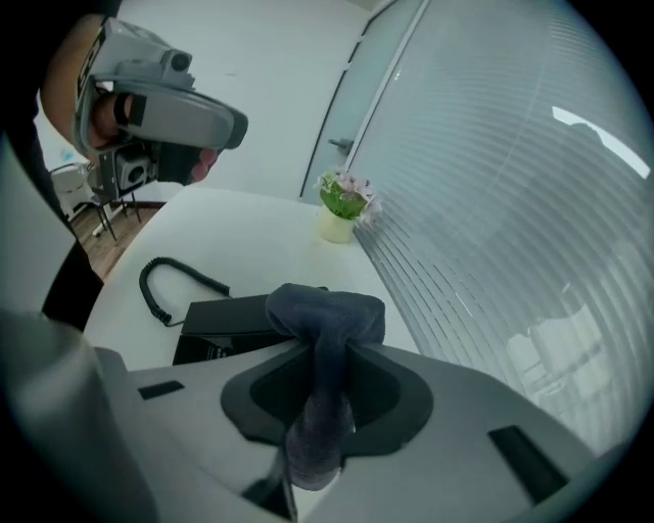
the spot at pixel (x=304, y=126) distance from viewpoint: 1.10 m
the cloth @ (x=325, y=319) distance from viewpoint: 0.10 m
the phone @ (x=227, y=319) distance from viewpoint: 0.15 m
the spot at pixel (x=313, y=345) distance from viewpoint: 0.10 m
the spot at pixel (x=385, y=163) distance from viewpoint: 0.43 m
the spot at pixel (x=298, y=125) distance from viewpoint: 1.09 m
